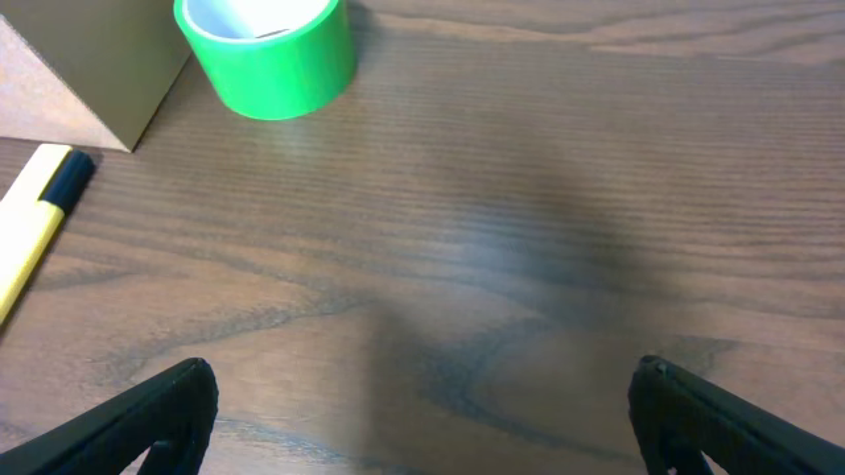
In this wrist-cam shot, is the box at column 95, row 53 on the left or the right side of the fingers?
left

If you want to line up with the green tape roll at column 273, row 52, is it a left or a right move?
left

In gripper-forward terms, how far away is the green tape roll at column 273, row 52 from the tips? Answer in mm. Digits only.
154

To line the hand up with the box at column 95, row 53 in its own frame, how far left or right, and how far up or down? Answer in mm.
left: 157, up: 66

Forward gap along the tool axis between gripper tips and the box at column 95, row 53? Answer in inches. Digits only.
5.9

